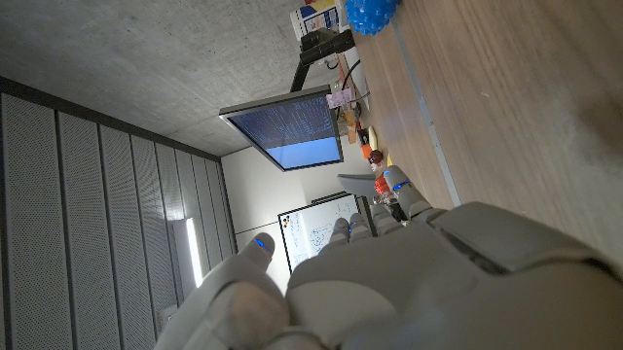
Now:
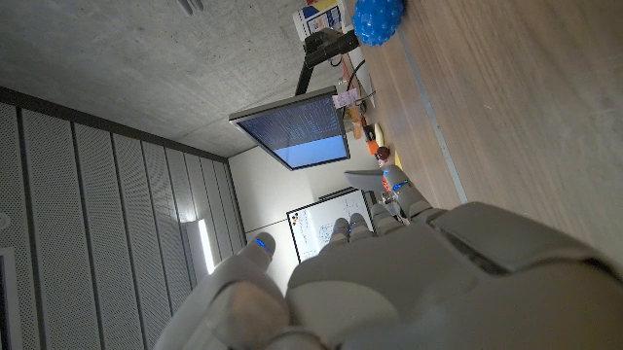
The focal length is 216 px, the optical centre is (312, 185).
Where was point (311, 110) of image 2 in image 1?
[304, 108]
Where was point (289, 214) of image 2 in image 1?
[281, 216]
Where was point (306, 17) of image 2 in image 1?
[303, 17]
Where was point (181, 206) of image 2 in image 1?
[169, 204]
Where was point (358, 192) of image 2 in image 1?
[351, 196]
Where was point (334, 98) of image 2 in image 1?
[328, 97]
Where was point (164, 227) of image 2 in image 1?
[150, 225]
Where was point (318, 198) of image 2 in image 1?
[311, 201]
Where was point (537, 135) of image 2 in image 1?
[541, 121]
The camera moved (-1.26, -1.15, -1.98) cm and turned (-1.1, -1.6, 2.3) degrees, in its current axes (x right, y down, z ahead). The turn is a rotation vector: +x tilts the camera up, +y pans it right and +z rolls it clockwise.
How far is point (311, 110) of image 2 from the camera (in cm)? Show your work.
Same point in image 1: (304, 108)
Lens distortion: small, but non-square pixels can throw off triangulation
Depth ≈ 73.9 cm
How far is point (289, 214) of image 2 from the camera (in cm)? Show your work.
Same point in image 1: (281, 216)
Lens distortion: small
Without the rotation = (281, 216) rotated by (1.1, 1.6, -2.3) degrees = (288, 213)
Disparity in x = 288 − 289 = -1 px, too small to triangulate
Depth ≈ 216.1 cm
